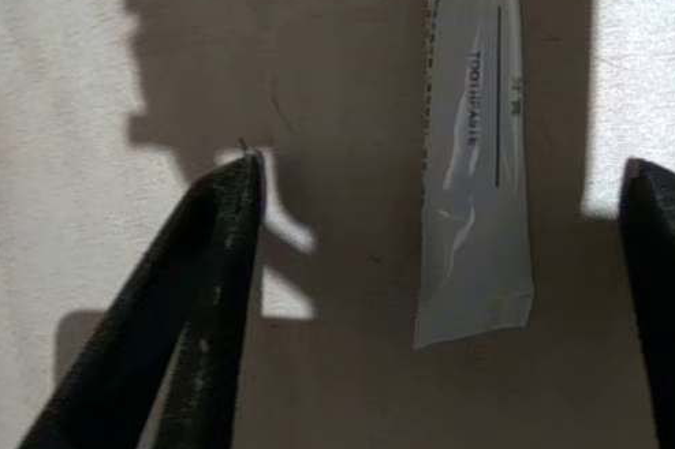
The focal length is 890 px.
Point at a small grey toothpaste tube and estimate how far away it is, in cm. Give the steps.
Position in the image: (474, 90)
Endpoints: (427, 62), (522, 65)
Span in the image = √((522 − 427)² + (65 − 62)²) = 95 px
Real span ≈ 1.3 cm
Depth = focal length × real span ÷ span in the image = 890 × 1.3 ÷ 95 = 12.2 cm
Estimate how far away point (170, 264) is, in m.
0.108
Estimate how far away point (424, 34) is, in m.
0.124
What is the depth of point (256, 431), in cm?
13.8
